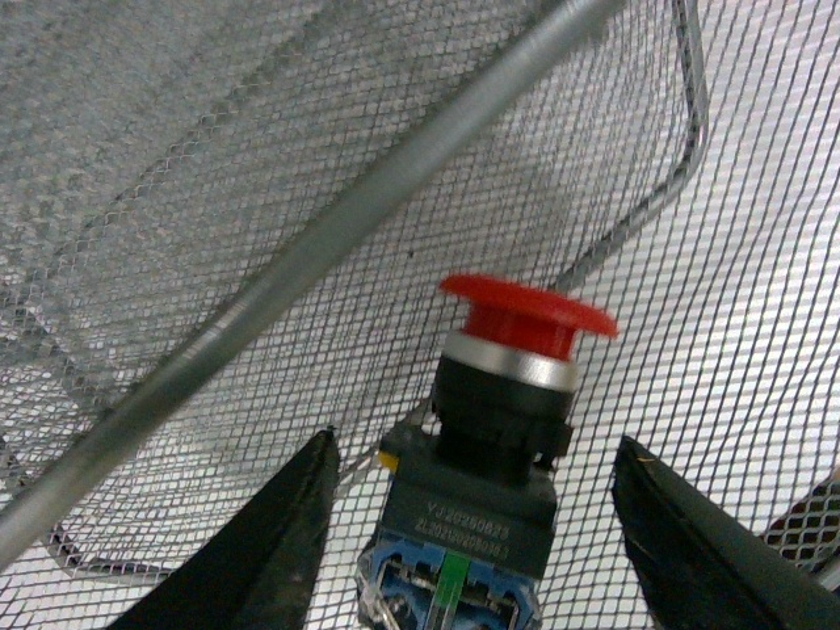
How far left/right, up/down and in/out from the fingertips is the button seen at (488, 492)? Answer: 0.004 m right, 0.007 m down and 0.009 m back in the hand's frame.
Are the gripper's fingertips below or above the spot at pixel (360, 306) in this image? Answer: In the image, the gripper's fingertips are below the spot at pixel (360, 306).
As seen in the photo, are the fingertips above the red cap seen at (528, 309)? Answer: No.
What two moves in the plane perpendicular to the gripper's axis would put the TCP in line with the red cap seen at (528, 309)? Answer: The in-plane displacement from the gripper axis to the red cap seen at (528, 309) amounts to 0.011 m right and 0.024 m up.
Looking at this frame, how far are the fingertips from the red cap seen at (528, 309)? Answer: About 0.027 m straight-line.
